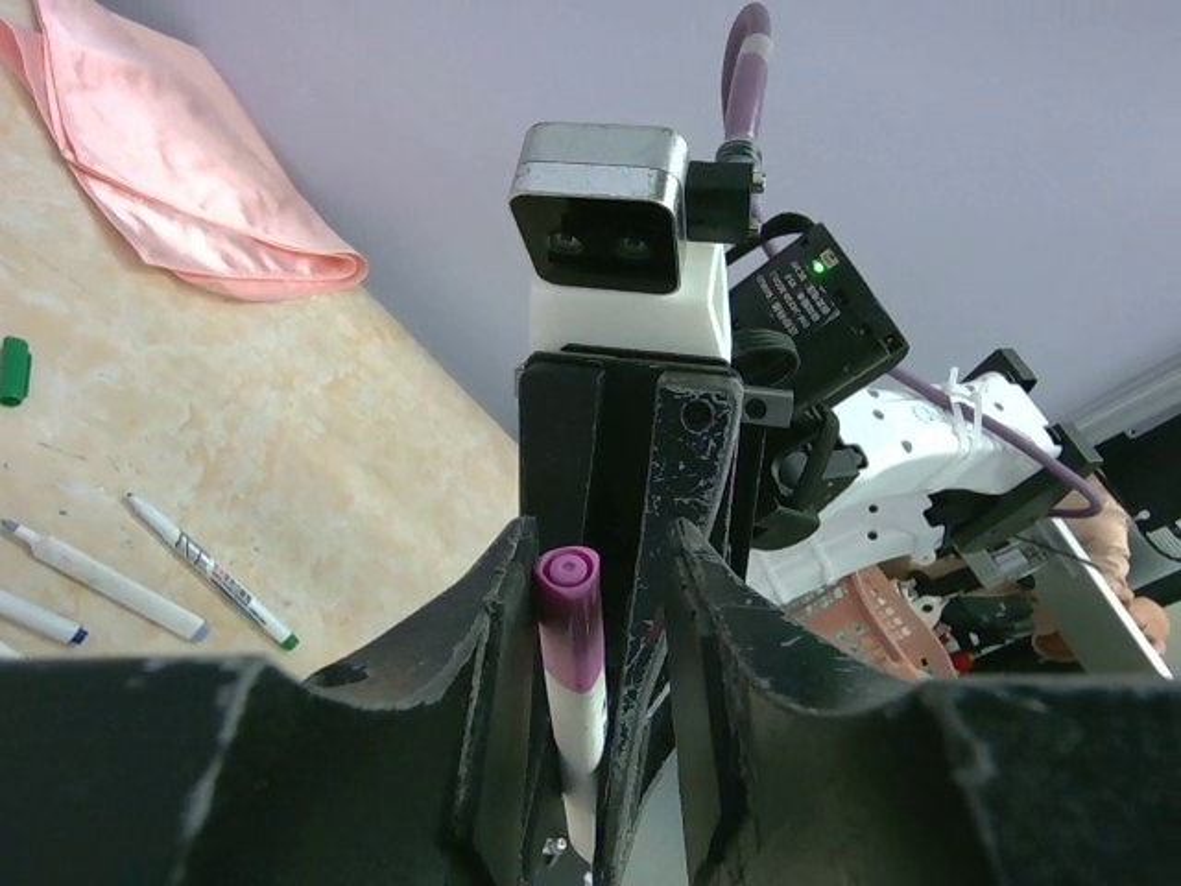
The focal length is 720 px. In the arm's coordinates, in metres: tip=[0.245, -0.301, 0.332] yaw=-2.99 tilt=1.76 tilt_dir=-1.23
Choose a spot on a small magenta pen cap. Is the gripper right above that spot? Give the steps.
Small magenta pen cap: pixel (563, 573)
Where the gripper would land: below the image
Gap right in the image ≈ -0.012 m
Gap up in the image ≈ -0.020 m, ignoring height (the point only appears above the landing spot because of the viewpoint)
Image right, in the arm's axes = (cos(yaw), sin(yaw)) = (cos(-2.99), sin(-2.99)) = (-0.989, -0.151)
Image up, in the arm's axes = (-sin(yaw), cos(yaw)) = (0.151, -0.989)
Move = gap right × image right + gap up × image up = -0.012 × (-0.989, -0.151) + (-0.020) × (0.151, -0.989) = (0.009, 0.022) m
New position = tip + move = (0.245, -0.301) + (0.009, 0.022) = (0.254, -0.279) m
Distance to move = √(0.009² + 0.022²) = 0.024 m
Lined up (within 0.02 m)? 0.024 ≥ 0.02, so no
